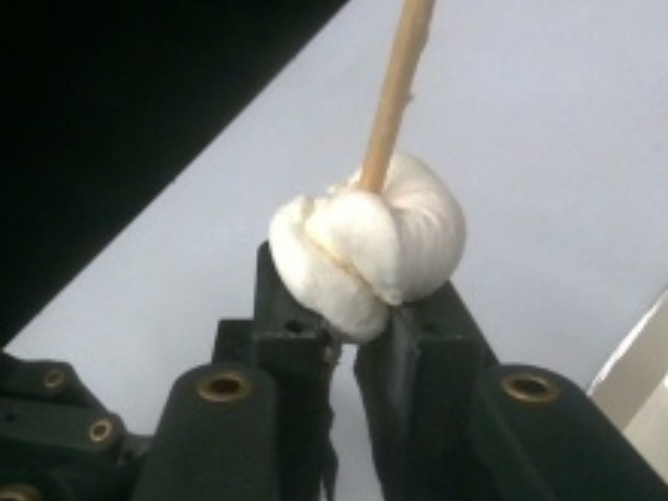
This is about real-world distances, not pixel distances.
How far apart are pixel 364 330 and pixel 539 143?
0.236 meters

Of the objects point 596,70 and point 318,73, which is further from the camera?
point 318,73

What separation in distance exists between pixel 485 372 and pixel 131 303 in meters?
0.335

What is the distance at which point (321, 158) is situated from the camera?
1.245ft

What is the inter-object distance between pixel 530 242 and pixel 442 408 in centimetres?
20.2

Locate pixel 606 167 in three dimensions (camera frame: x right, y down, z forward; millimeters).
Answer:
(109, -34, 276)

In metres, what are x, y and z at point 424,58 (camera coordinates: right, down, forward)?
(0.052, -0.113, 0.392)

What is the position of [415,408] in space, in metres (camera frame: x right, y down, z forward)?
(0.010, 0.019, 0.081)

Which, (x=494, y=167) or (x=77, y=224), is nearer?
(x=494, y=167)

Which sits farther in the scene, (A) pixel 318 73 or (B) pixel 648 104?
(A) pixel 318 73

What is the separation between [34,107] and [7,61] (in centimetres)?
6.9

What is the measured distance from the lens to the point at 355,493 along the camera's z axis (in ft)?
0.777

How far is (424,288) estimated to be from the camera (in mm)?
90

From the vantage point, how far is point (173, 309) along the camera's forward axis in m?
0.360

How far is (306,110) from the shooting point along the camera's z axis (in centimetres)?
42.1

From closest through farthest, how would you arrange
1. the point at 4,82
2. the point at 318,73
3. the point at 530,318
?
the point at 530,318
the point at 318,73
the point at 4,82

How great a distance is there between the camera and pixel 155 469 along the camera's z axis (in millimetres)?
59

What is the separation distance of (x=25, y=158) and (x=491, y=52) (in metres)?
0.752

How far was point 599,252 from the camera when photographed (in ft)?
0.828

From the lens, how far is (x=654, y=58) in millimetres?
301

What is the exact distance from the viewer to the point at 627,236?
25.1 centimetres

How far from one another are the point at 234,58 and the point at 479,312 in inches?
33.56

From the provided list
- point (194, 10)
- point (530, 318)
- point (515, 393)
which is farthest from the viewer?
point (194, 10)
